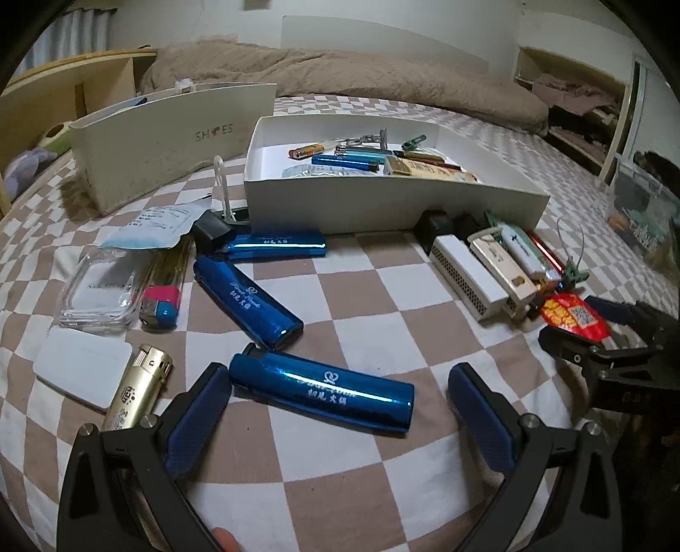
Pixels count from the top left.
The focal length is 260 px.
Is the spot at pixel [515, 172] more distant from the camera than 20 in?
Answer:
no
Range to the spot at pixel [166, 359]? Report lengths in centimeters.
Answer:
Around 10.0 cm.
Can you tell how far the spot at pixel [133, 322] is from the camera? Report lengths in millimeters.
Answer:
Roughly 114 mm.
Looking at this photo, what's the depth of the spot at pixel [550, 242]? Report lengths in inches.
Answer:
9.1 in.
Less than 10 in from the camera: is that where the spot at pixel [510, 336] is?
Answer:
yes
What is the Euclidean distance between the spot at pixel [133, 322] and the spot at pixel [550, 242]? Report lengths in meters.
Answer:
Roughly 0.395 m in a straight line.
